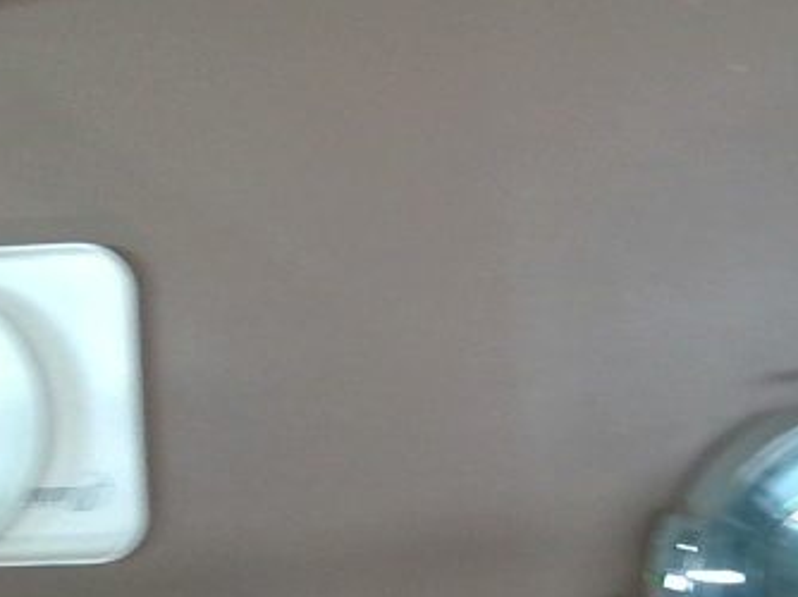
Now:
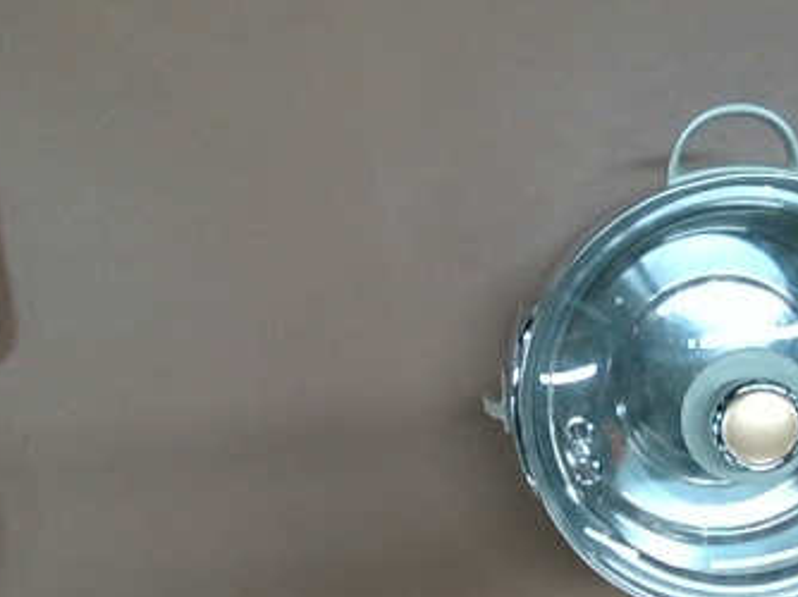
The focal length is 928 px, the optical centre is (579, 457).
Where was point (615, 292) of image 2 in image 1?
[775, 509]
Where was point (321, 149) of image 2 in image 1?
[474, 359]
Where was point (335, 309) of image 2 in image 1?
[479, 509]
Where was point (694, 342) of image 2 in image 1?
out of view
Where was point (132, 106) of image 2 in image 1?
[299, 316]
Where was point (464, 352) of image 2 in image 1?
[603, 554]
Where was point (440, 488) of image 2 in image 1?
out of view
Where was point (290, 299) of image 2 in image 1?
[435, 499]
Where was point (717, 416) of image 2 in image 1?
out of view
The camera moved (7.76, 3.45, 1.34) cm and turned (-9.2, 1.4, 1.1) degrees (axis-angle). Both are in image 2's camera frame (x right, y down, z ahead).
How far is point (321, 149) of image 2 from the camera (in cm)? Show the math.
Same point in image 1: (474, 359)
Lens distortion: small
With the camera's turn undone = (474, 359) rotated by (9.2, -1.4, -1.1) degrees = (444, 206)
Shift in x = 444 − 321 = 123 px
Pixels from centre = 444 − 579 = -135 px
Depth = (focal length × move right − pixels from centre × move ahead) / shift = (928 × 7.76 − (-135) × 1.34) / 123 = (7201.28 − (-180.9)) / 123 = 7382.18 / 123 = 60.0 cm
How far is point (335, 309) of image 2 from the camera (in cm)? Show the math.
Same point in image 1: (479, 509)
Lens distortion: small
With the camera's turn undone = (479, 509) rotated by (9.2, -1.4, -1.1) degrees = (455, 362)
Shift in x = 455 − 335 = 120 px
Pixels from centre = 455 − 579 = -124 px
Depth = (focal length × move right − pixels from centre × move ahead) / shift = (928 × 7.76 − (-124) × 1.34) / 120 = (7201.28 − (-166.16)) / 120 = 7367.44 / 120 = 61.4 cm
